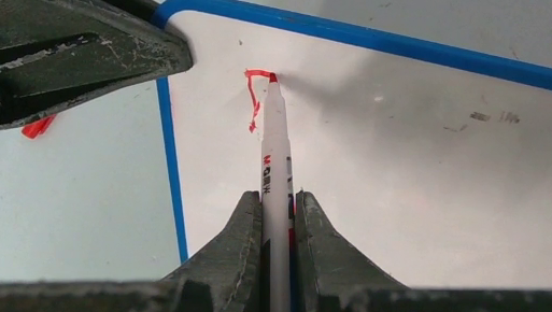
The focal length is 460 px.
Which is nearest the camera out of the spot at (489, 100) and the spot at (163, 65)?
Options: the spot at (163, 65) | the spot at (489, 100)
the spot at (489, 100)
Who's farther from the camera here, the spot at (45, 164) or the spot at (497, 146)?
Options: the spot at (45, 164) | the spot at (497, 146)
the spot at (45, 164)
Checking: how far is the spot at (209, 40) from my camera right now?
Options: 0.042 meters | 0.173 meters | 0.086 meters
0.173 meters
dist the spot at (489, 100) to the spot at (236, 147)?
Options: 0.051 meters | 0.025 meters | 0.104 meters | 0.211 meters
0.104 meters
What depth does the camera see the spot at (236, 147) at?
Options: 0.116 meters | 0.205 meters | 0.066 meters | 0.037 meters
0.205 meters
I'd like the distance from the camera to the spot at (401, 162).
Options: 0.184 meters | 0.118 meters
0.184 meters
